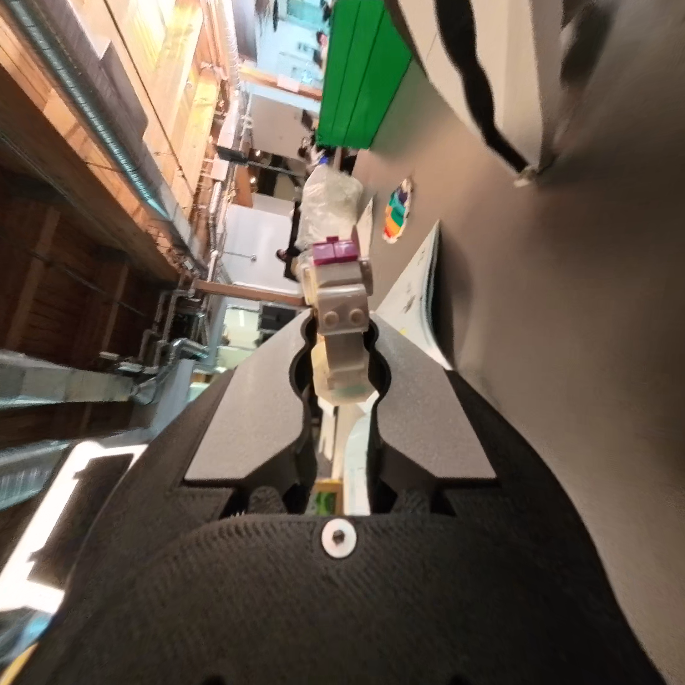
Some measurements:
Measured from the camera, the farther of the surface at (392, 163) and the surface at (471, 74) is the surface at (392, 163).
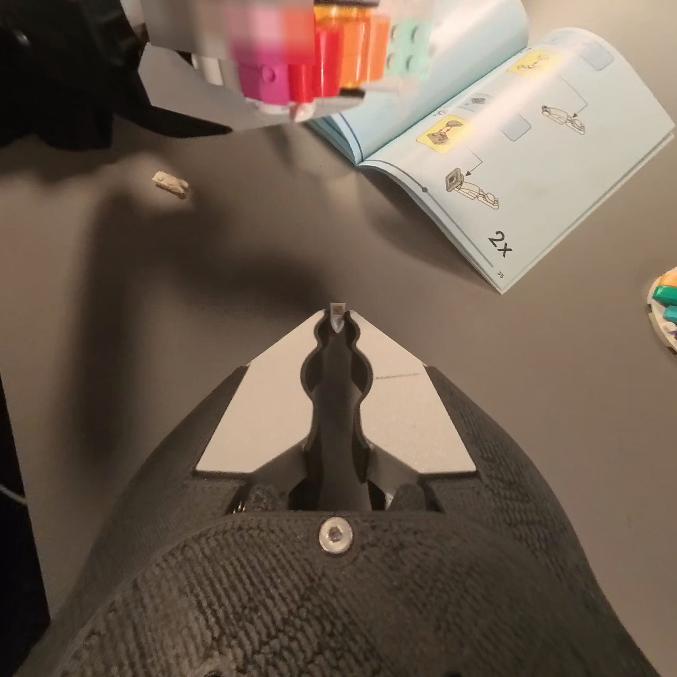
Measured from the camera, the farther of the surface at (525, 653) and the surface at (365, 498) is the surface at (365, 498).
